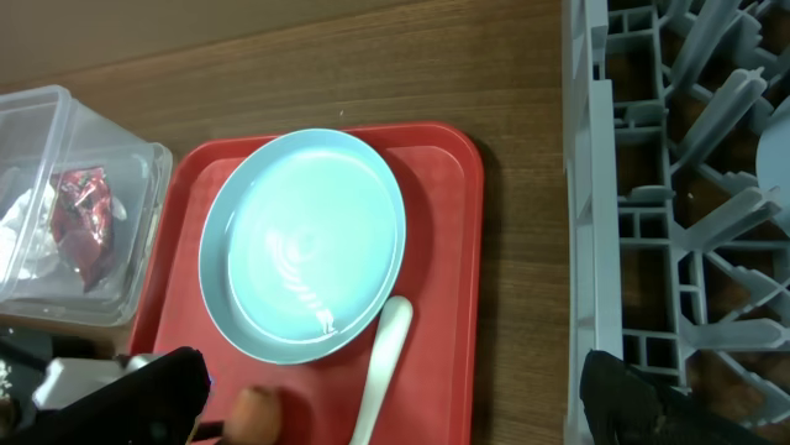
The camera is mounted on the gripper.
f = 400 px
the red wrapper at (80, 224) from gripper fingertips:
17 in
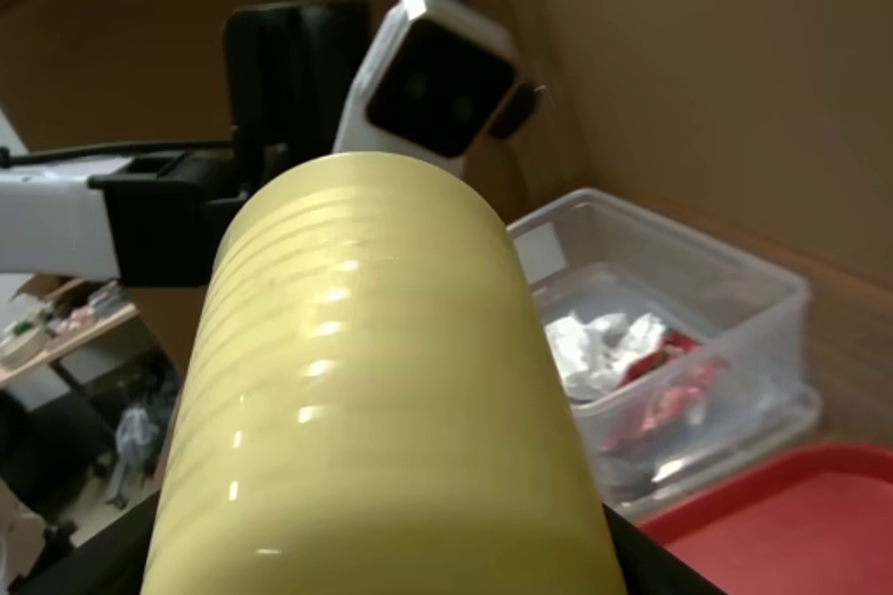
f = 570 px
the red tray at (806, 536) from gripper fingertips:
15 in
